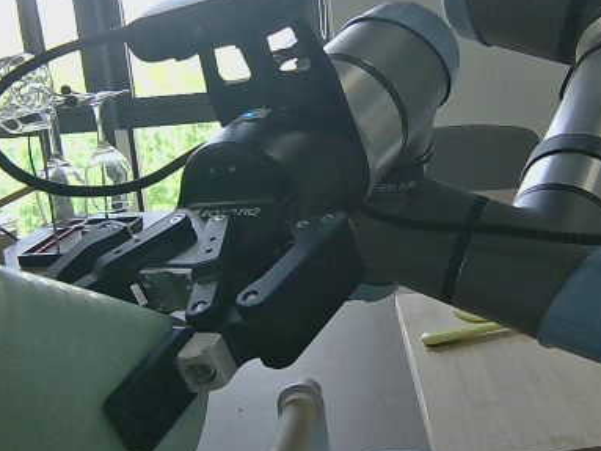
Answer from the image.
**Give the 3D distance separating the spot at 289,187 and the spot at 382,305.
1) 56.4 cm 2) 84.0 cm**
1

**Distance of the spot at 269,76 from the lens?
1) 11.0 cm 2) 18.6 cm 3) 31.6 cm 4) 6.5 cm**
3

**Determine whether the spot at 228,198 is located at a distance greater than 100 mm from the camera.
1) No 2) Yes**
2

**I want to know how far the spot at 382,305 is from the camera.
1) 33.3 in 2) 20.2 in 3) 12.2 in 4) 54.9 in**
1

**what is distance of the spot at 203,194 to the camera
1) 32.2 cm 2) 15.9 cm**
1

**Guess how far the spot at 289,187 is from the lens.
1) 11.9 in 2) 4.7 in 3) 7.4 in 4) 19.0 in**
1

